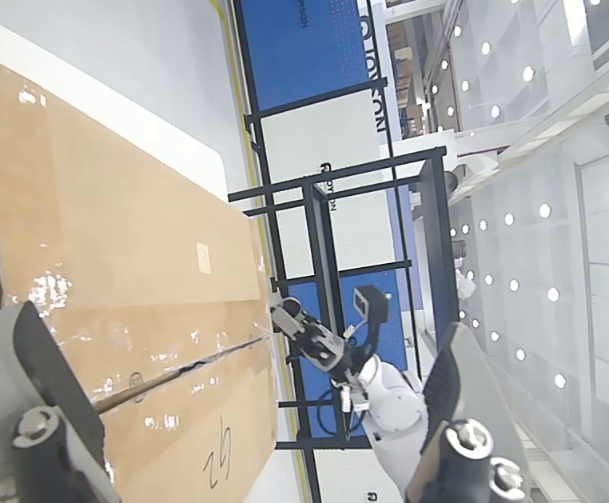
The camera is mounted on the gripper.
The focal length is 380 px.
What is the distance between the camera and the point at (x=280, y=118)? Answer in a sentence.
The point at (x=280, y=118) sits 10.9 ft from the camera.
What is the distance between the camera and the box at (x=109, y=261)? Answer in a sentence.
The box at (x=109, y=261) sits 0.5 ft from the camera.
What is the distance between the camera and the point at (x=337, y=498)? Answer in a sentence.
The point at (x=337, y=498) sits 10.4 ft from the camera.
What is the distance between the camera and the point at (x=376, y=323)? Answer in a sentence.
The point at (x=376, y=323) sits 1.7 ft from the camera.
What is the distance between the camera and the point at (x=342, y=262)? Answer in a sentence.
The point at (x=342, y=262) sits 10.8 ft from the camera.
What is the distance between the camera and the point at (x=552, y=245)? Answer in a sentence.
The point at (x=552, y=245) sits 17.8 ft from the camera.
How far is the point at (x=324, y=83) from me, looking through this camera? Answer in a sentence.
The point at (x=324, y=83) has a depth from the camera of 10.7 ft.
Give me the depth of the point at (x=201, y=159). Answer in a sentence.
The distance between the lens and the point at (x=201, y=159) is 2.3 ft.
